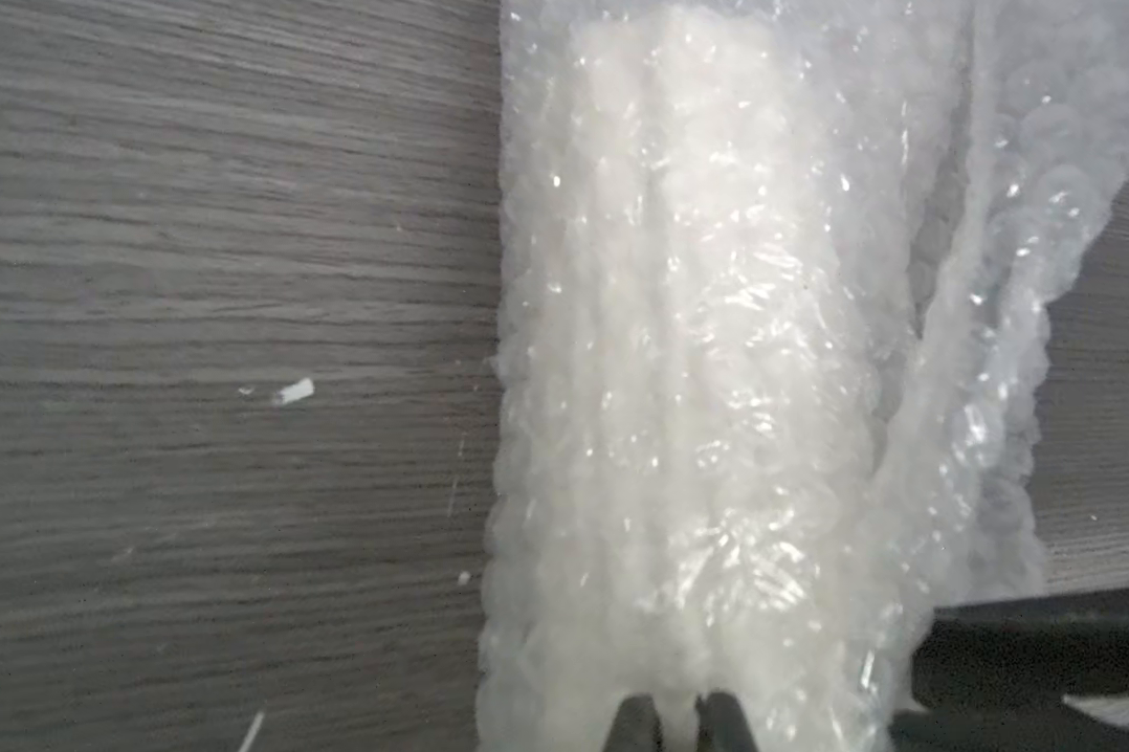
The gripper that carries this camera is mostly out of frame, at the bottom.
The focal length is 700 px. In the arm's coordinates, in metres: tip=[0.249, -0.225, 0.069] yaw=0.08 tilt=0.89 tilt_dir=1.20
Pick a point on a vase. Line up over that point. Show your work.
Vase: at (687, 346)
Where the gripper would land: (532, 693)
Offset right in the image ≈ 0.002 m
Offset up in the image ≈ 0.052 m
Image right, in the arm's axes = (cos(yaw), sin(yaw)) = (cos(0.08), sin(0.08)) = (0.997, 0.080)
Image up, in the arm's axes = (-sin(yaw), cos(yaw)) = (-0.080, 0.997)
Move = offset right × image right + offset up × image up = 0.002 × (0.997, 0.080) + 0.052 × (-0.080, 0.997) = (-0.002, 0.052) m
Target = tip + move = (0.249, -0.225) + (-0.002, 0.052) = (0.247, -0.173) m
Distance to move = √((-0.002)² + 0.052²) = 0.052 m
Lined up before moving (within 0.02 m)? 0.052 ≥ 0.02, so no
